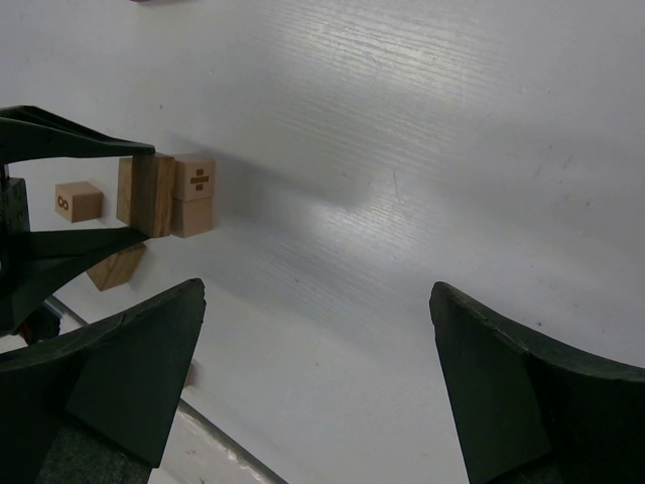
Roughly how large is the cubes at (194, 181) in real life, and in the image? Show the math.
Real size ~ 3.4 cm
Edge pixels: (194, 155), (194, 200)
Size in pixels = 200 - 155 = 45 px
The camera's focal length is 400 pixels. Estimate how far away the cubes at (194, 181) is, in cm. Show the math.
Distance = focal length * real size / size in pixels = 400 * 3.4 / 45 = 30.2 cm
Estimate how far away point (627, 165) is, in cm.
18.6
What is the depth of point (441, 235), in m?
0.237
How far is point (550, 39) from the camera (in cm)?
18.9
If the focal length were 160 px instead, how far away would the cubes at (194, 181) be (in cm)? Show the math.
Distance = focal length * real size / size in pixels = 160 * 3.4 / 45 = 12.1 cm
